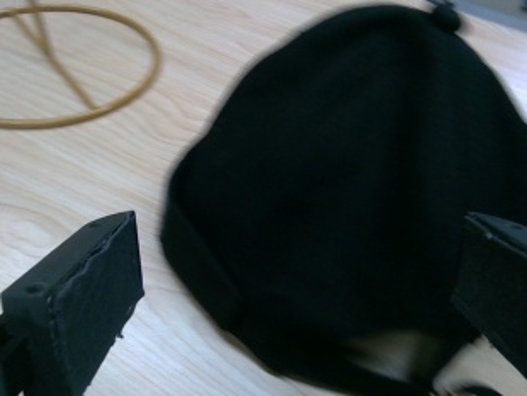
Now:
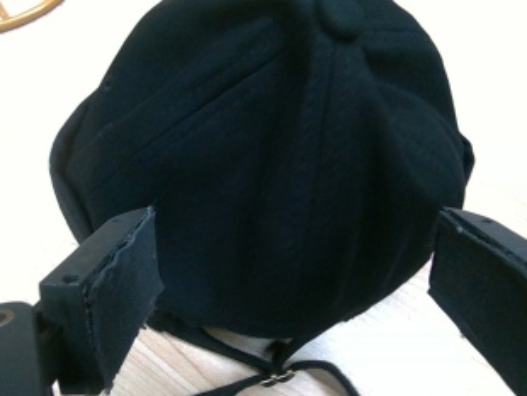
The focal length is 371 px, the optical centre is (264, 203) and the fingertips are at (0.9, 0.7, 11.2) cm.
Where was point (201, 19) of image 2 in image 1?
[313, 49]
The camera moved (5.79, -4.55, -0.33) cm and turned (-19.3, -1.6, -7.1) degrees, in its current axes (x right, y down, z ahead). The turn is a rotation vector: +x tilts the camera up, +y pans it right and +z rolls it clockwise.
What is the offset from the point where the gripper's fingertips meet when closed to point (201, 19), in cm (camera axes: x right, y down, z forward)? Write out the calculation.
Same point in image 1: (313, 49)
Lens distortion: small
Corrected for the turn = (313, 49) rotated by (19.3, 1.6, 7.1) degrees = (369, -120)
Shift in x = 369 - 201 = 168 px
Pixels from centre = 369 - 264 = 105 px
Depth = (focal length * move right - pixels from centre * move ahead) / shift = (371 * 5.79 - 105 * (-0.33)) / 168 = (2148.09 - (-34.65)) / 168 = 2182.74 / 168 = 13.0 cm
Right of the camera = (x - centre x) * depth / focal length = (201 - 264) * 13.0 / 371 = -2.2 cm
Down from the camera = (y - centre y) * depth / focal length = (19 - 203) * 13.0 / 371 = -6.4 cm
Offset = (right, down, depth) - fingertips = (-2.2, -6.4, 13.0) - (0.9, 0.7, 11.2) = (-3.1, -7.1, 1.8) cm
Between the fingers? no
